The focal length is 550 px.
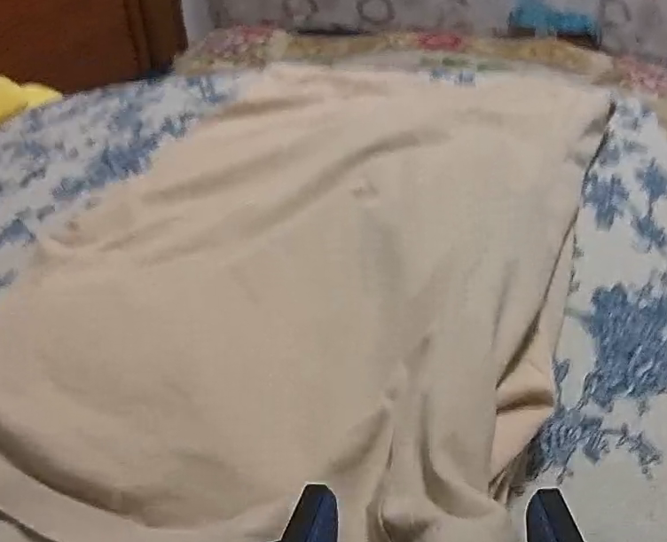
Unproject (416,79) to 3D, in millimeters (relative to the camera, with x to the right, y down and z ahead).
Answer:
(59, -151, 408)

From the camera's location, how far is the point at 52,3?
41.98 inches

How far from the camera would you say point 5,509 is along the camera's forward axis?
0.16 metres

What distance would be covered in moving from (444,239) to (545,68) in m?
1.20

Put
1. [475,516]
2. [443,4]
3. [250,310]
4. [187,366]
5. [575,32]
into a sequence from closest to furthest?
[475,516], [187,366], [250,310], [575,32], [443,4]

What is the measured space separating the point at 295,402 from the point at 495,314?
0.230ft

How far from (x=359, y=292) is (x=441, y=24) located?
2.07 metres

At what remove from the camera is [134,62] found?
4.571 feet

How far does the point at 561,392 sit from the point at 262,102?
0.985 ft

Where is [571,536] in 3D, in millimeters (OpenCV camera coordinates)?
(42, 47, 83)

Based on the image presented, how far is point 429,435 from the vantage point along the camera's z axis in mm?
133

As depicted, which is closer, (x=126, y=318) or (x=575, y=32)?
(x=126, y=318)

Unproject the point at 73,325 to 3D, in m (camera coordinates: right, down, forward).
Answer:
(-0.108, 0.018, 0.207)

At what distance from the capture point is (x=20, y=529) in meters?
0.16

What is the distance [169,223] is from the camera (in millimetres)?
270

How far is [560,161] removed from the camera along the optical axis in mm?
269

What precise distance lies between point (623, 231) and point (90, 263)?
258 mm

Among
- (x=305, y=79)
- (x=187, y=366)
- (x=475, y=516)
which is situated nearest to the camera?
(x=475, y=516)

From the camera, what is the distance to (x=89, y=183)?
36.4 cm

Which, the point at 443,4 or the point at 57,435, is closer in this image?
the point at 57,435

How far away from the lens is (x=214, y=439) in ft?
0.52

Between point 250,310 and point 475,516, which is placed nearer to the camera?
point 475,516

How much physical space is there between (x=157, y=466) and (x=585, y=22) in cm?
203.7
